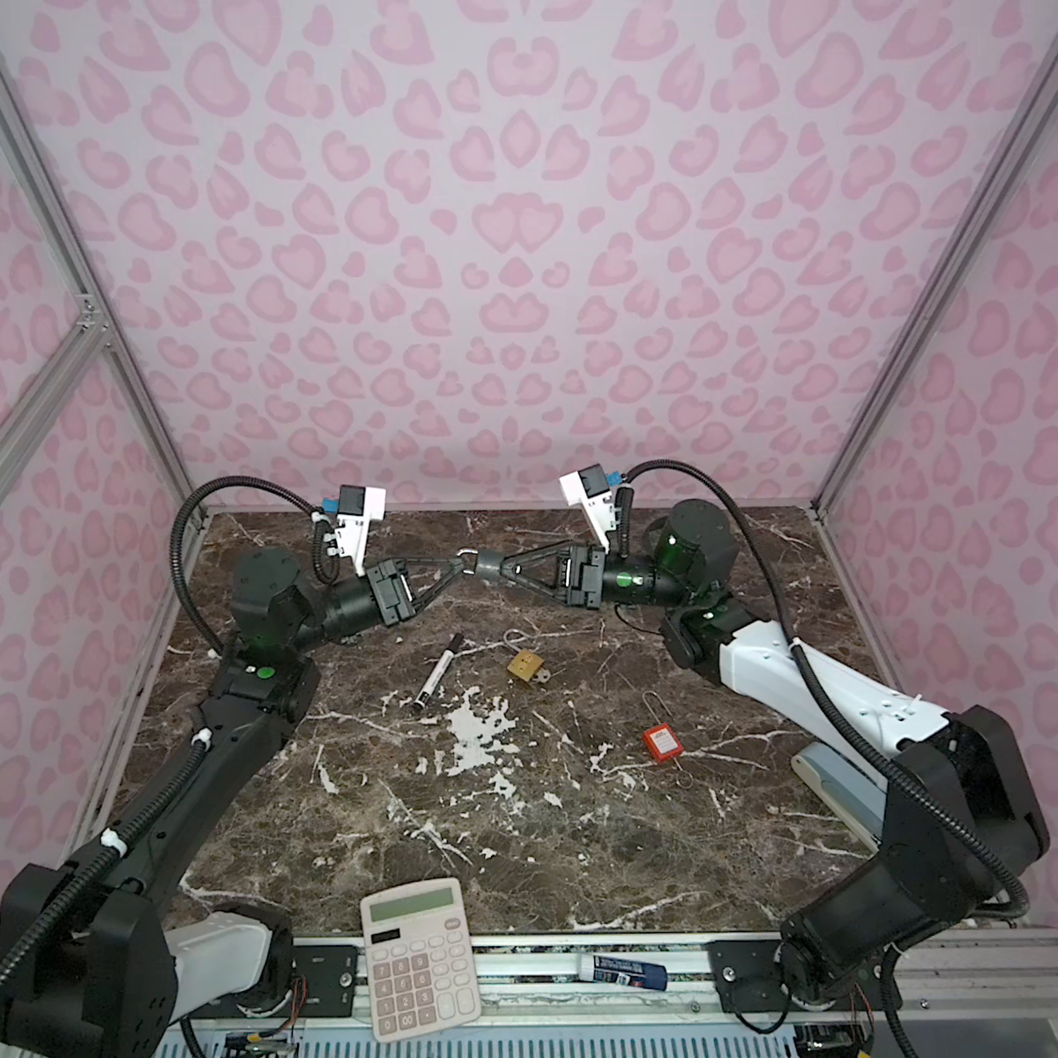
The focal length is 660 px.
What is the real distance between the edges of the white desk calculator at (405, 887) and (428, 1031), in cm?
14.3
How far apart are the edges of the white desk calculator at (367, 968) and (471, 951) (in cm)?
11.8
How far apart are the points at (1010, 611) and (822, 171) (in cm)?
61.6
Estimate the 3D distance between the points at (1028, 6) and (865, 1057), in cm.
114.1
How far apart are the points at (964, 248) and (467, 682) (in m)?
0.90
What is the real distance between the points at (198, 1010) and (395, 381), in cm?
87.5
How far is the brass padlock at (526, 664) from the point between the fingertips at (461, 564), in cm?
35.9
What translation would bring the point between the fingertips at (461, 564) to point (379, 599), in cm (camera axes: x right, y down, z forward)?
-7.6, 3.3, -6.7
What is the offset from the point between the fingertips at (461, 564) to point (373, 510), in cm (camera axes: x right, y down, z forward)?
-8.7, -5.5, -3.2
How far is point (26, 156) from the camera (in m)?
0.79
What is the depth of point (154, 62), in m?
0.75
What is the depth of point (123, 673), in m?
1.05
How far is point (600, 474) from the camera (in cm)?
68.1
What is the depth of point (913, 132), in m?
0.81
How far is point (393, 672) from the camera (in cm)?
100.7
